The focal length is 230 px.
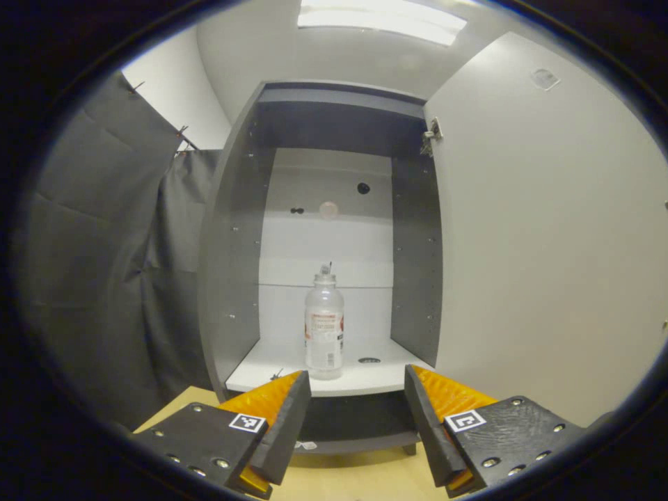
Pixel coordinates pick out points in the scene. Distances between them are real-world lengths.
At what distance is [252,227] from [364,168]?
1.304 feet

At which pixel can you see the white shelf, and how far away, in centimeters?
(270,372), 33.6 centimeters

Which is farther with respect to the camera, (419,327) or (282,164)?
(282,164)

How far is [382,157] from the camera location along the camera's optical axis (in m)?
0.658

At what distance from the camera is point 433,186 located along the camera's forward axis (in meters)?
0.374

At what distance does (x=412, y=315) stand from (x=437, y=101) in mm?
522

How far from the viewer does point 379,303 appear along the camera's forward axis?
0.573 m

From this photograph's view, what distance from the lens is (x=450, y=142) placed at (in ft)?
0.976

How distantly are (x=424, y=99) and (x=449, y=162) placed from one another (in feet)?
0.797

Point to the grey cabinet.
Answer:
(235, 264)

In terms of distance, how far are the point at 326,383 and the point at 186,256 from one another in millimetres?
909

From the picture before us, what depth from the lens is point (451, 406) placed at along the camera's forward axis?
0.249 feet

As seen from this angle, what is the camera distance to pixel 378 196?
0.630 meters

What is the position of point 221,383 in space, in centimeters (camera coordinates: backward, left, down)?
(-25.5, 18.1, 23.2)

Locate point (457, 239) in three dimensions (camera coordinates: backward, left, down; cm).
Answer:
(-29.5, -18.3, -2.0)

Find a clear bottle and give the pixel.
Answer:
(324, 324)

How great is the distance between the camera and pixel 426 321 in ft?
1.238

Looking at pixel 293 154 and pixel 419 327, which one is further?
pixel 293 154

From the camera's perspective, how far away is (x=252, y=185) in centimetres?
45.0

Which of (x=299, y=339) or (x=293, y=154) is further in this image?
(x=293, y=154)
